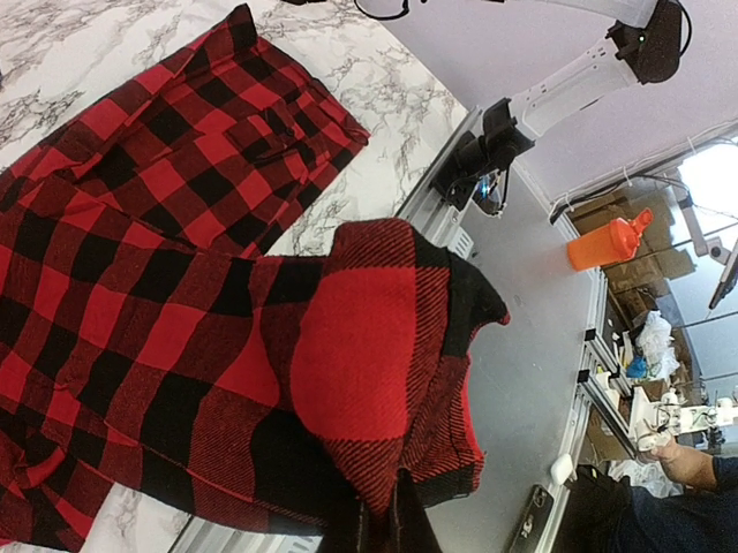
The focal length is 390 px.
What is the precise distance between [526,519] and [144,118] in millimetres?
753

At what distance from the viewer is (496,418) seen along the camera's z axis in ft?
1.75

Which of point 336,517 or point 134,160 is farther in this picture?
point 134,160

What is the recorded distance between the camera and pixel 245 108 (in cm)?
42.1

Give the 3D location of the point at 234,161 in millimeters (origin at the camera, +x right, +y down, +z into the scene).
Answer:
(-155, -133, 392)

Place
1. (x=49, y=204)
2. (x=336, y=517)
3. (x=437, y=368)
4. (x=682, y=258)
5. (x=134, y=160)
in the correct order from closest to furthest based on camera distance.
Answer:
(x=336, y=517) < (x=437, y=368) < (x=49, y=204) < (x=134, y=160) < (x=682, y=258)

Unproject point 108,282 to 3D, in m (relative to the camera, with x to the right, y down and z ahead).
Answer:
(-0.190, -0.001, 0.232)

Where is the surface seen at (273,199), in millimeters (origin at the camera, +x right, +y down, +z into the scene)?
(-111, -91, 406)

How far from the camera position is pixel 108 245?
0.25 metres

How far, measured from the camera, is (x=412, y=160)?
1.890 ft

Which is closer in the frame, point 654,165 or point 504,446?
point 504,446

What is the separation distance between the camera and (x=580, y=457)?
69.1 centimetres

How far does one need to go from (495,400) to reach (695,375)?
378.6 centimetres

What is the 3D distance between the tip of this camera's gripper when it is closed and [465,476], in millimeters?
24

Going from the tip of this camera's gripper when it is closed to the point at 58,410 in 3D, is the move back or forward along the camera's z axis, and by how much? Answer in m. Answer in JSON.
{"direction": "forward", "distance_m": 0.114}

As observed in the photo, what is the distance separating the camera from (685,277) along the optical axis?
2.33 metres

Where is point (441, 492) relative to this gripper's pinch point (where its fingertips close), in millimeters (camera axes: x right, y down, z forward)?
(17, 4, 3)

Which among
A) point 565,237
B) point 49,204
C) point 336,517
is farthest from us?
point 565,237

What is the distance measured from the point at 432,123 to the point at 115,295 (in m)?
0.58

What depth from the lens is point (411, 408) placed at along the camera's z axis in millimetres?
84

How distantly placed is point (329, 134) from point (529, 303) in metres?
0.44

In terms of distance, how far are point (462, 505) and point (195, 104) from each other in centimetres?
60.6

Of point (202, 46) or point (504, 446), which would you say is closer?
point (202, 46)

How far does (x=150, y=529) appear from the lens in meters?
0.26

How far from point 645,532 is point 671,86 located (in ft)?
3.07

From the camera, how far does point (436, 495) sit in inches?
3.76

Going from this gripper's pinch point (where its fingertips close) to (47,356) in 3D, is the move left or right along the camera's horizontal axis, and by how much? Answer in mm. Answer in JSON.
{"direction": "left", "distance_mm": 245}
